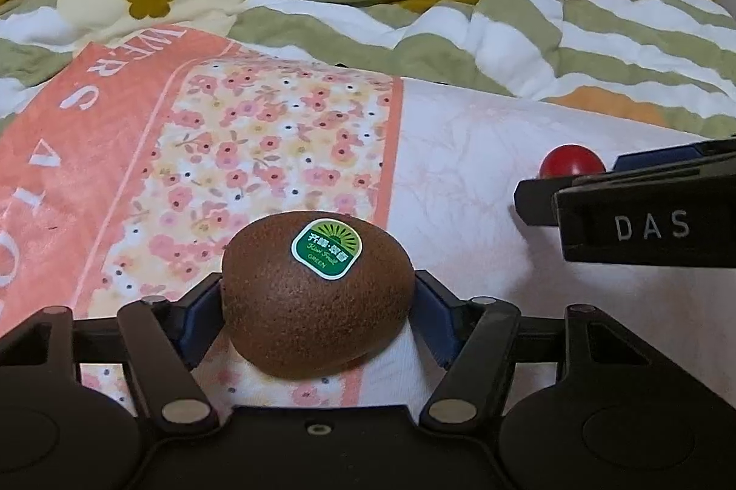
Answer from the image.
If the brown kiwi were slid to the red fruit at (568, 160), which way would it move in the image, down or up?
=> up
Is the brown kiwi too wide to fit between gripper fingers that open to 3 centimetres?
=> yep
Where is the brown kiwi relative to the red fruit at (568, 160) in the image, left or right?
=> left
